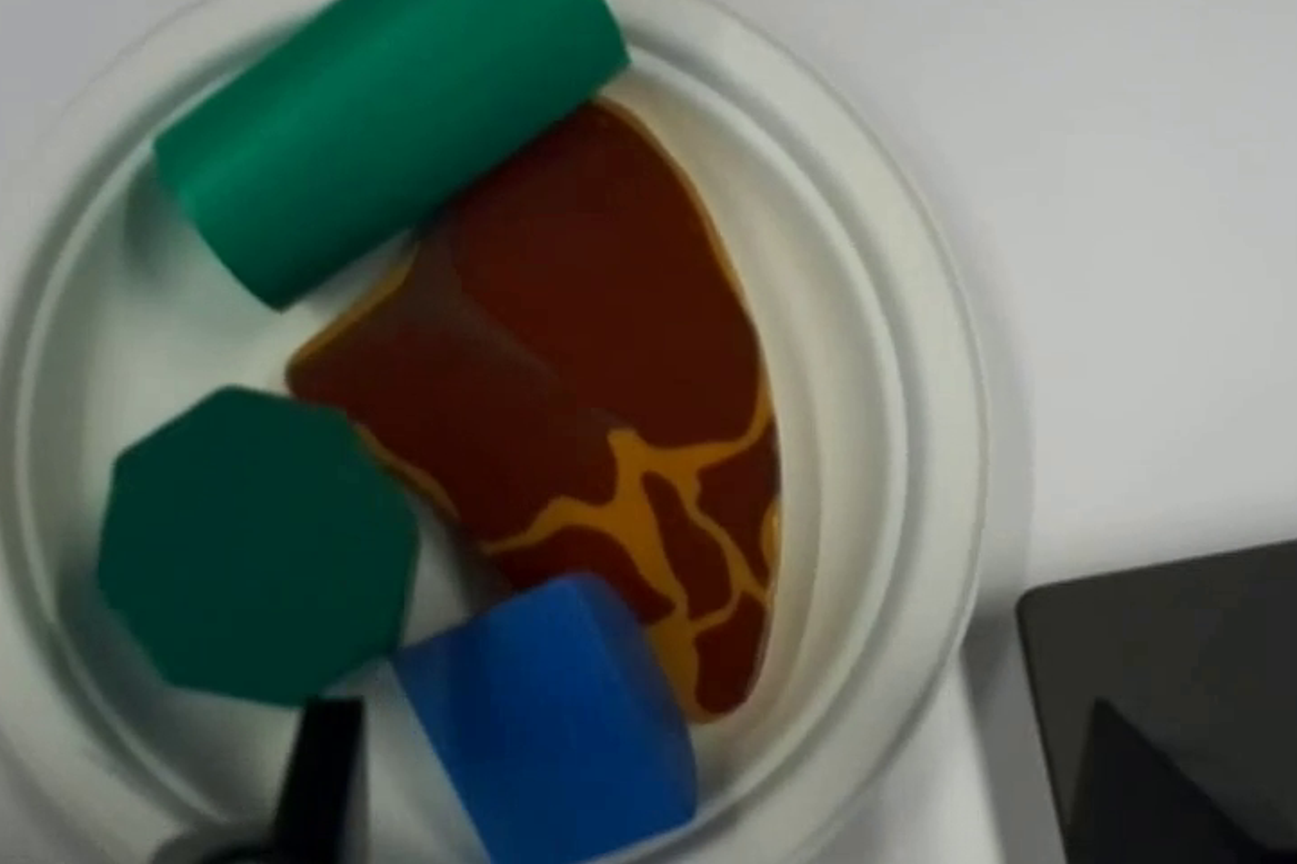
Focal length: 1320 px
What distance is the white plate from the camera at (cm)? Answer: 19.3
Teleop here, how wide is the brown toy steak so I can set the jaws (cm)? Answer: 6.8
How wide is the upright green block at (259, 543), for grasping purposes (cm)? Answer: 4.0
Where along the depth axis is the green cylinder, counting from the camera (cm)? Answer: 16.8
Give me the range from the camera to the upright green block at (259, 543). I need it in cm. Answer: 16.4
